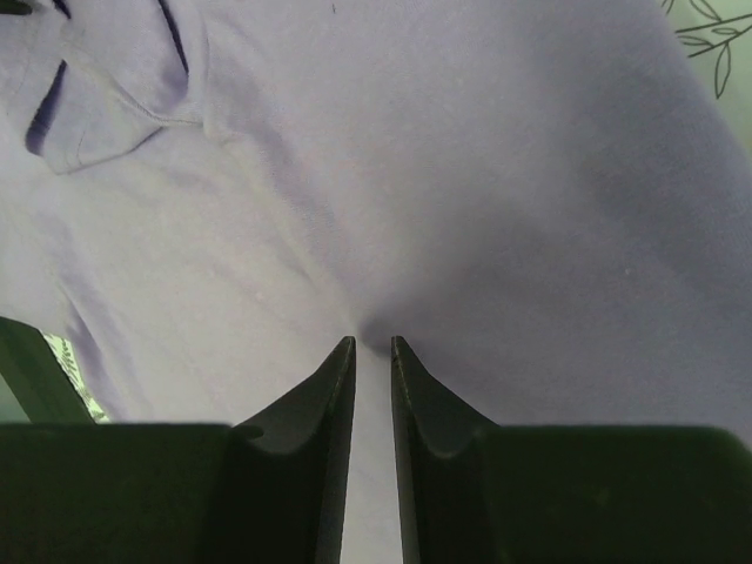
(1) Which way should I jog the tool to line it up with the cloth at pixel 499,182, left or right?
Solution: right
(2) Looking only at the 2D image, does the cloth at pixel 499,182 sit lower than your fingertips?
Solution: no
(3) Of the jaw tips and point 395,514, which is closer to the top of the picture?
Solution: the jaw tips
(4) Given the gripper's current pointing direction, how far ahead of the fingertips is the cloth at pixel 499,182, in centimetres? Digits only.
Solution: 2
